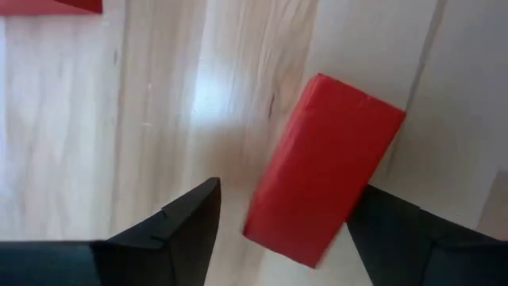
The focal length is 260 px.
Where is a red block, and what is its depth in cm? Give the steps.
Position in the image: (344, 124)
Edges: (279, 253), (360, 91)
Apparent size = sqrt((360 - 279)**2 + (253 - 91)**2) = 181 px
True size ~ 6.0 cm
Distance from the camera = focal length * true size / apparent size = 260 * 6.0 / 181 = 8.6 cm
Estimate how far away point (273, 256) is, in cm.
12.2
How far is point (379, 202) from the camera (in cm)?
8.0
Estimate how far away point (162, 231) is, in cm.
6.2
